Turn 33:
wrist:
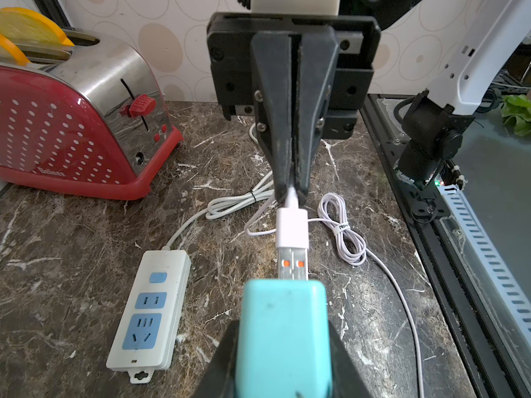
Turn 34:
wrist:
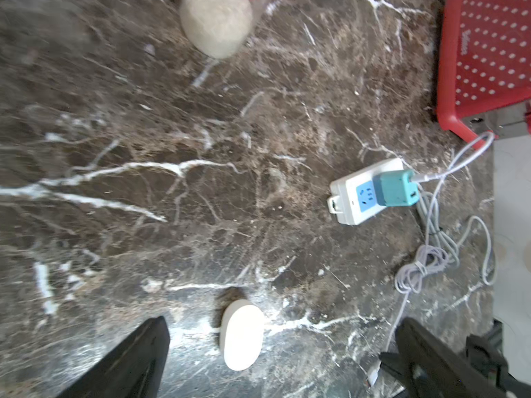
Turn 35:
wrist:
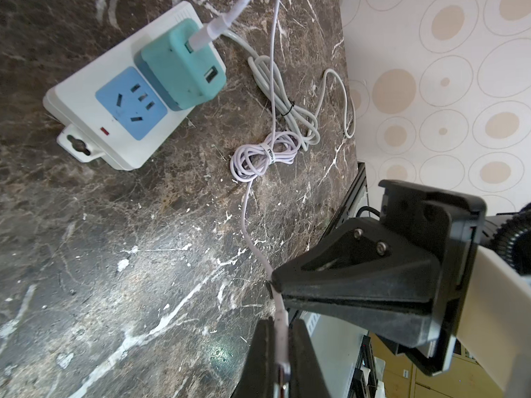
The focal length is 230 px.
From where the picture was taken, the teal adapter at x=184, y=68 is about 14 centimetres away.
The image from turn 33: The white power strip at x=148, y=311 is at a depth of 28 centimetres.
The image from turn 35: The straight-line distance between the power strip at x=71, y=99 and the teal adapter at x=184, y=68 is 6 centimetres.
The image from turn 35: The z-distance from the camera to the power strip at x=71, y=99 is 14 centimetres.
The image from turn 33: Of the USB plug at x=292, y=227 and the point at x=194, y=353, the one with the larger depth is the point at x=194, y=353.
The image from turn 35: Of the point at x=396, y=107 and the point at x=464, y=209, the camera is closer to the point at x=464, y=209.
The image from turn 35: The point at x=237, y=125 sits 28 centimetres from the camera.
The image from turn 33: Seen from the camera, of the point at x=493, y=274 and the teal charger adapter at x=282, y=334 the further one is the point at x=493, y=274.
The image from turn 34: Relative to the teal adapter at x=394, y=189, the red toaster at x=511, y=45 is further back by 6 centimetres.
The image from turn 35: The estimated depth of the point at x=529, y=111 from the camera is 47 centimetres.
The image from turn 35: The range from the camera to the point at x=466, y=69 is 50 centimetres.
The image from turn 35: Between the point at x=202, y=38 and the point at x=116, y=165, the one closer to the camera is the point at x=202, y=38.
